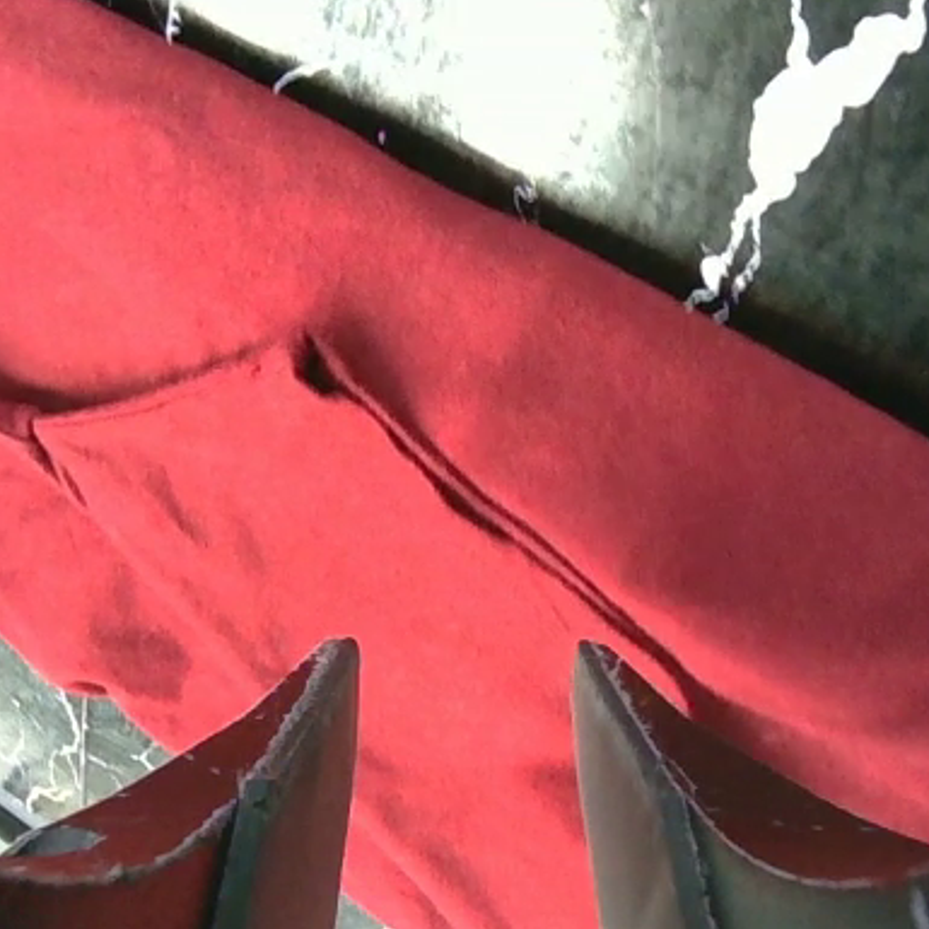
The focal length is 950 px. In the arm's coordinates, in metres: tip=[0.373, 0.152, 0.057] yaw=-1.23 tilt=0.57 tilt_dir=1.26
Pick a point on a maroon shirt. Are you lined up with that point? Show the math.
Maroon shirt: pixel (536, 507)
Where the gripper would land: (539, 567)
Gap right in the picture ≈ 0.002 m
Gap up in the picture ≈ 0.015 m
Picture right, in the arm's axes = (cos(yaw), sin(yaw)) = (cos(-1.23), sin(-1.23)) = (0.334, -0.942)
Picture up, in the arm's axes = (-sin(yaw), cos(yaw)) = (0.942, 0.334)
Move = gap right * picture right + gap up * picture up = 0.002 * (0.334, -0.942) + 0.015 * (0.942, 0.334) = (0.015, 0.003) m
Target = tip + move = (0.373, 0.152) + (0.015, 0.003) = (0.388, 0.155) m
Distance to move = sqrt(0.015^2 + 0.003^2) = 0.015 m
Lined up (within 0.02 m)? 0.015 < 0.02, so yes
